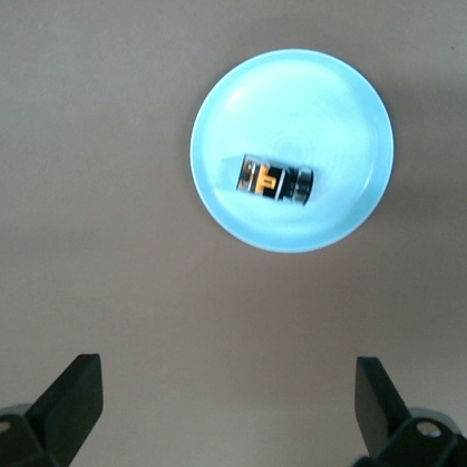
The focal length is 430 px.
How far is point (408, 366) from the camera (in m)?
0.48
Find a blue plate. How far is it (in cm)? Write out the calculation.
Position in the image: (294, 108)
Edges: (292, 49), (292, 251)
Size in pixels = 251 - 49 = 202 px
Actual size ~ 18.7 cm
Distance = focal length * actual size / size in pixels = 430 * 18.7 / 202 = 39.8 cm
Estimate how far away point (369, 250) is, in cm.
44.3
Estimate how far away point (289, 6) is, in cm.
37.9
